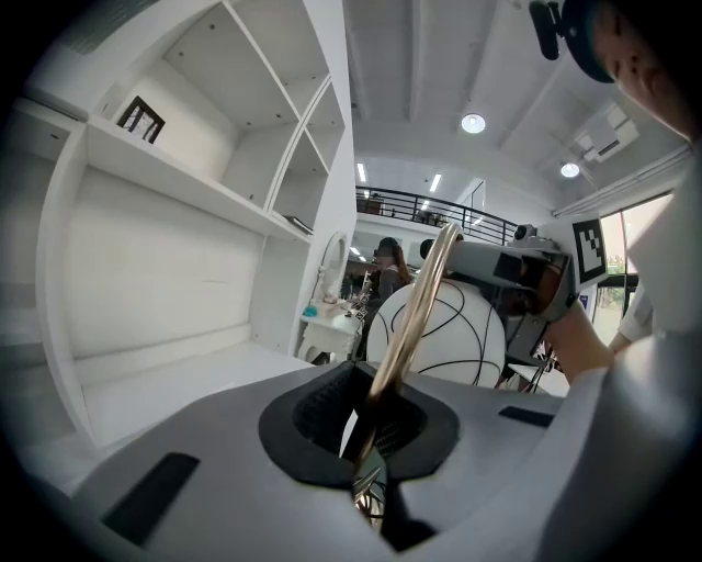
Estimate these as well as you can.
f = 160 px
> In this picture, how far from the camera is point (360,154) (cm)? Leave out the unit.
449.0
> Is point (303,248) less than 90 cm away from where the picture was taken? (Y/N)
Y
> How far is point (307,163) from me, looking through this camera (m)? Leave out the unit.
0.592
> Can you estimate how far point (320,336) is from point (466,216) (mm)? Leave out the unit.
4970
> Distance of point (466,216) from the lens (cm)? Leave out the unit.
398.9
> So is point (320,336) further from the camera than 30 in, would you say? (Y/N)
Y
